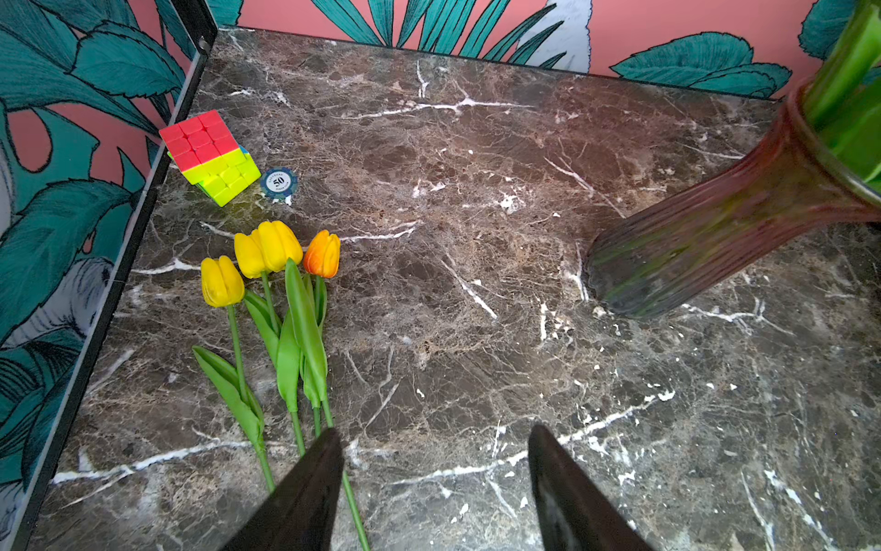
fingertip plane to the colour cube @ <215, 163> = 0.25 metres
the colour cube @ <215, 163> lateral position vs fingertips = left 0.21 metres
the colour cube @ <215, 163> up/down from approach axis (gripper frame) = up 0.04 metres
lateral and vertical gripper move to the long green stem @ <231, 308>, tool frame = left 0.19 metres / down 0.08 metres
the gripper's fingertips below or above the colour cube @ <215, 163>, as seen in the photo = below
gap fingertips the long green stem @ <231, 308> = 0.28 metres
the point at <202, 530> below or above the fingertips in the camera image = below
